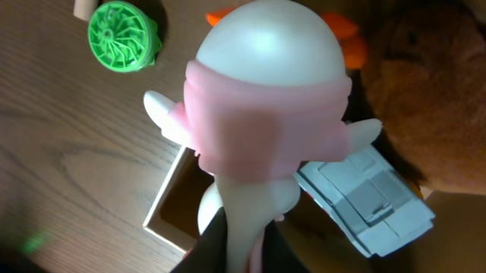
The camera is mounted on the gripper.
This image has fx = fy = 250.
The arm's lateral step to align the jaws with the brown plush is 93 mm right.
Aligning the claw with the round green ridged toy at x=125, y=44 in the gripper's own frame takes 88 mm left and 57 mm up.
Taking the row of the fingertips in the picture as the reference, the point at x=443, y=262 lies below it.
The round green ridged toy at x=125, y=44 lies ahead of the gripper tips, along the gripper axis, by 124 mm.
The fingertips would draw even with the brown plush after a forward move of 56 mm.
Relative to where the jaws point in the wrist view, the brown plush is 49 mm up.
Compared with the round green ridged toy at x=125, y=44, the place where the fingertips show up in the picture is lower.
